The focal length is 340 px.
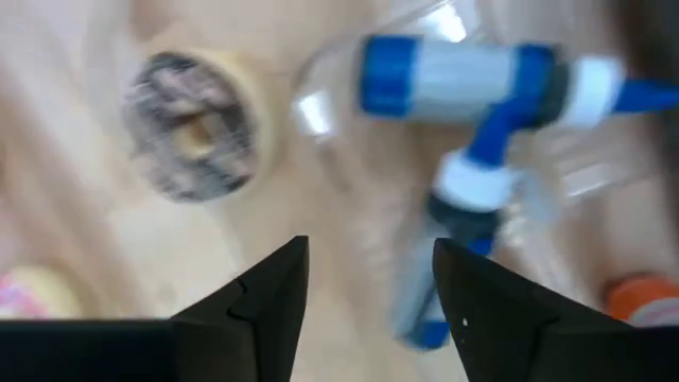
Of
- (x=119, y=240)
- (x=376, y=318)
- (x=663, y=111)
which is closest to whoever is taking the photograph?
(x=663, y=111)

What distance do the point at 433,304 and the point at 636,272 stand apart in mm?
108

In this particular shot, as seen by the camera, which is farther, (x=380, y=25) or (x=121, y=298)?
(x=121, y=298)

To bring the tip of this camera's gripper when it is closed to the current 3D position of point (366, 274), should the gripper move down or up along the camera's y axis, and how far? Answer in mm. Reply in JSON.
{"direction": "down", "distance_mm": 31}

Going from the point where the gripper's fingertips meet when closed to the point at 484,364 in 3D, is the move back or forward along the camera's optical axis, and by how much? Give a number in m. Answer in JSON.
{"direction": "back", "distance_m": 0.033}

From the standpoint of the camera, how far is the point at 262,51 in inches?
7.36

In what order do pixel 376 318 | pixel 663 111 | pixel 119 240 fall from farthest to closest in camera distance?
pixel 119 240 > pixel 376 318 > pixel 663 111

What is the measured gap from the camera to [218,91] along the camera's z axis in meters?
0.166

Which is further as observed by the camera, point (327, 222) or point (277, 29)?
point (327, 222)

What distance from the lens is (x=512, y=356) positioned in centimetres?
6.5

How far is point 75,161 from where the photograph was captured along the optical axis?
236mm

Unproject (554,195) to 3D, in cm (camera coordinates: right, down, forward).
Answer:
(10.8, 0.1, 17.2)

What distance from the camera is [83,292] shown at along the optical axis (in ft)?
0.871

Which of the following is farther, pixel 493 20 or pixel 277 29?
pixel 277 29

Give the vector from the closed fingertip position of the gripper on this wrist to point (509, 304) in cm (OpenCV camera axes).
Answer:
(2.2, 0.3, -4.3)

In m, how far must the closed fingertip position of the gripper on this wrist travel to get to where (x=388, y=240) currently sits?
0.092

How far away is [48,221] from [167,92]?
17.2 centimetres

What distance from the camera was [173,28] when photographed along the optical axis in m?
0.195

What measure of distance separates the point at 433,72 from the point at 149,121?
0.145 meters

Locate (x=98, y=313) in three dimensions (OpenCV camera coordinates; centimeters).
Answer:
(-19.0, 9.5, 26.9)

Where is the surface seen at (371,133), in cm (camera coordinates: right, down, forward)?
(1.7, -3.2, 18.5)

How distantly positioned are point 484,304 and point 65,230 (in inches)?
11.72

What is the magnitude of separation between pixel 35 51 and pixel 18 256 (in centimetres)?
16.3

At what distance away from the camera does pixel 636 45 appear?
14.7 centimetres

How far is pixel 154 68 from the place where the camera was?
0.172 metres

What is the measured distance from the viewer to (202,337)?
0.136ft

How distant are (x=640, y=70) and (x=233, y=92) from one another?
0.601ft
